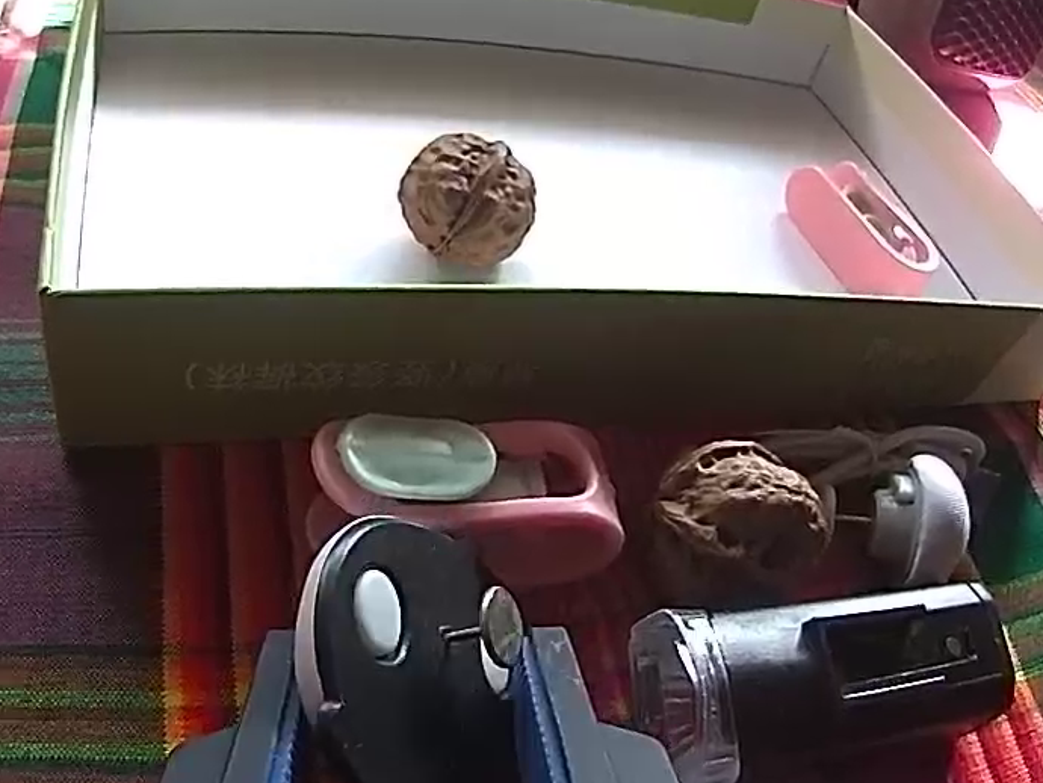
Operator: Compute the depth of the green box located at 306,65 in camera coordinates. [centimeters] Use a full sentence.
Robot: The camera is separated from the green box located at 306,65 by 23.5cm.
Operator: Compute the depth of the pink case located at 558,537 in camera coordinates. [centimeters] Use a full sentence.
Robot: The camera is separated from the pink case located at 558,537 by 13.5cm.
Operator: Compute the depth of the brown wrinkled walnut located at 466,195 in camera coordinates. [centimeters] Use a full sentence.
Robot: The camera is separated from the brown wrinkled walnut located at 466,195 by 17.8cm.
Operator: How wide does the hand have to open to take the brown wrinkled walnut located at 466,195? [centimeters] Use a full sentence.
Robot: To fit around the brown wrinkled walnut located at 466,195, the fingers should spread 2.7cm.
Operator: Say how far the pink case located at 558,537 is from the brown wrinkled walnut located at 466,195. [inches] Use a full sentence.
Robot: Measured in 3D, the distance from the pink case located at 558,537 to the brown wrinkled walnut located at 466,195 is 3.0in.
